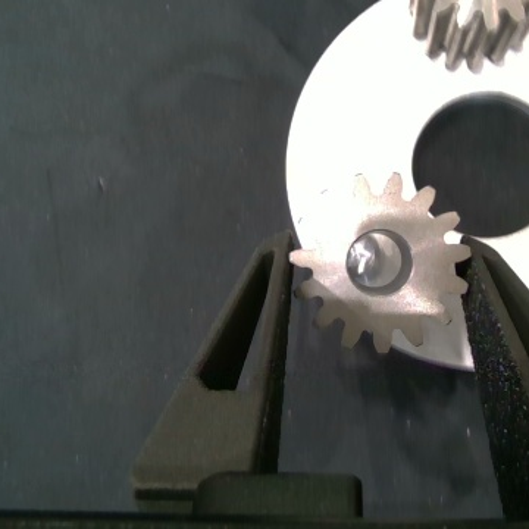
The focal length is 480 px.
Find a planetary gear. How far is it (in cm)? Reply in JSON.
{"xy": [476, 38], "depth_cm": 15.2}
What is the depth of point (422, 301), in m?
0.11
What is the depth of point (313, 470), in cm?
17.6
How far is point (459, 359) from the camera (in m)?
0.17
